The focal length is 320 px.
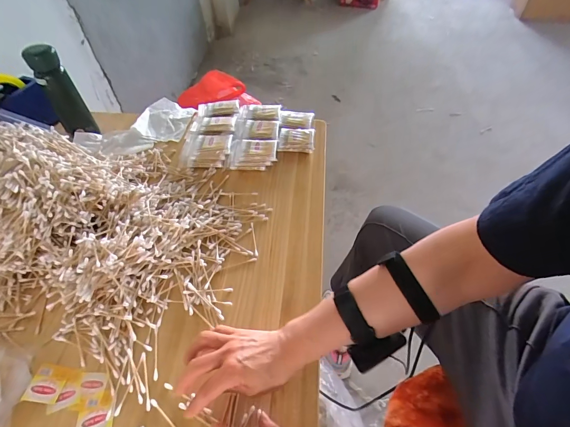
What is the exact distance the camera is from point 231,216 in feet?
1.947

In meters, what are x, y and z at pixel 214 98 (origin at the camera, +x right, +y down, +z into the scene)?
(-0.302, -0.495, 1.367)

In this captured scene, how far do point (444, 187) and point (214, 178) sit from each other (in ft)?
3.632

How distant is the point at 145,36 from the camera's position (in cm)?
130.6

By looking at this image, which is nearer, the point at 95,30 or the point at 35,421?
the point at 35,421

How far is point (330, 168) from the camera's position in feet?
4.373

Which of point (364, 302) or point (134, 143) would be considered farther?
point (134, 143)

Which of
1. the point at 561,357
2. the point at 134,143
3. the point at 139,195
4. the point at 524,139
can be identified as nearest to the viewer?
the point at 561,357

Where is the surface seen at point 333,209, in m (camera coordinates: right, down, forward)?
(0.191, -0.018, 1.257)

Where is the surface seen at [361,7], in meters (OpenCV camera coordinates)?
(0.409, -1.108, 1.709)

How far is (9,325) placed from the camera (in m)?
0.473

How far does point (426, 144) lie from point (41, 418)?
1493mm

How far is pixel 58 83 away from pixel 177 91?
995 mm

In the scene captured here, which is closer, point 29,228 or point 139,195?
point 29,228

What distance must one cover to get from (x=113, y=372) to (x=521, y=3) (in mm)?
2776

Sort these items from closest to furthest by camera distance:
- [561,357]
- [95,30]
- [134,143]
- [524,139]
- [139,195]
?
[561,357] → [139,195] → [134,143] → [95,30] → [524,139]

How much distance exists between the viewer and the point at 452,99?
1.493m

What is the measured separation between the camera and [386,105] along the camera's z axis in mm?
1479

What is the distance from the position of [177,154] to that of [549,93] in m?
1.737

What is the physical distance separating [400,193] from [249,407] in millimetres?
1150

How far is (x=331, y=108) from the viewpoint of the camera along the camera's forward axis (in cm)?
163.2

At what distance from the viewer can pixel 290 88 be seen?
62.97 inches

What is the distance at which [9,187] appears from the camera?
0.476 meters
